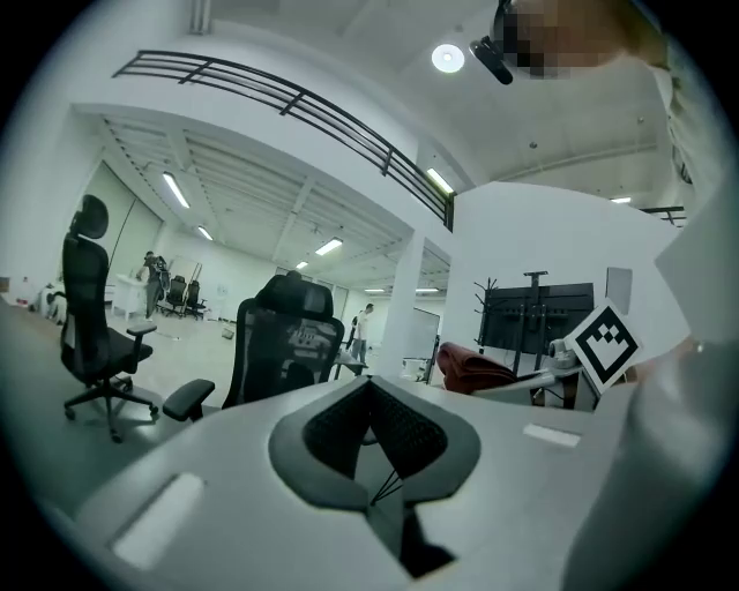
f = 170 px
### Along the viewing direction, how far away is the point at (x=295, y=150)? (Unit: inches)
about 53.2 in

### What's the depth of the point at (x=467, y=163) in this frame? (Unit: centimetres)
about 356.2 cm

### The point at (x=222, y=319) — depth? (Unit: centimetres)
about 477.0 cm

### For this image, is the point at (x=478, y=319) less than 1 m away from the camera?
no

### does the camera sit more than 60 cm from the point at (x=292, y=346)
yes

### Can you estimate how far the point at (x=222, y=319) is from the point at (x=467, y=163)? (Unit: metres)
about 8.626 m

